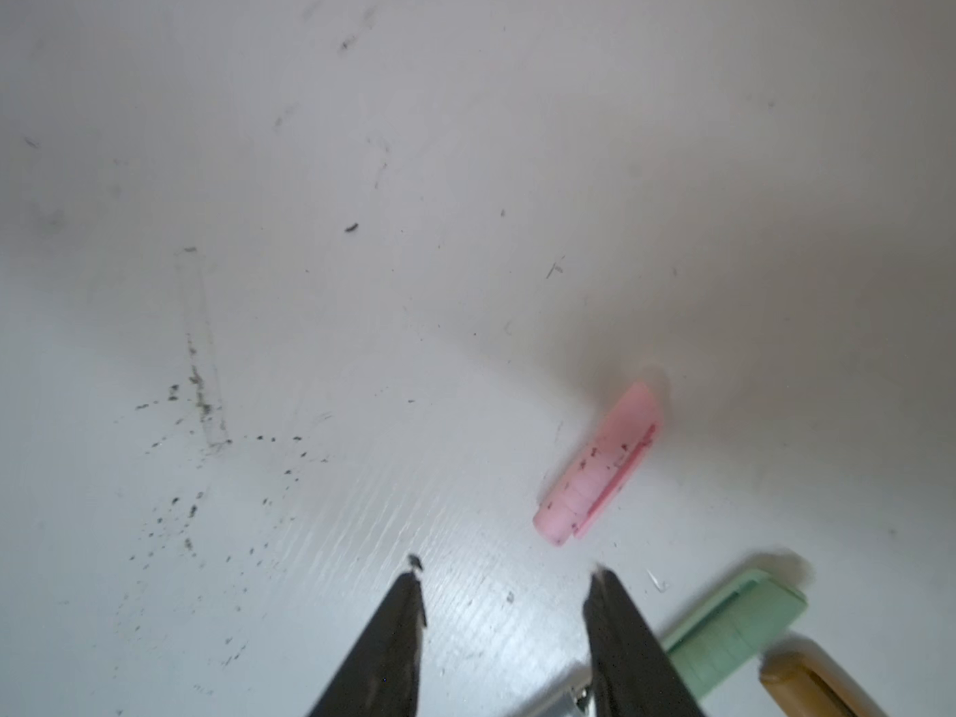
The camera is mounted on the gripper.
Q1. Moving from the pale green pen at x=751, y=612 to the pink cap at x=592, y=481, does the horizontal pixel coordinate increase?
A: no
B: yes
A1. A

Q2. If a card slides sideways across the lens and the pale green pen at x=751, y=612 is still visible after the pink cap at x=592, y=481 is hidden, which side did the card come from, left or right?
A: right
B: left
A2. B

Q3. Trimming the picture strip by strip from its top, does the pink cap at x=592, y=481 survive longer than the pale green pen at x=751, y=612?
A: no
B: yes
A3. A

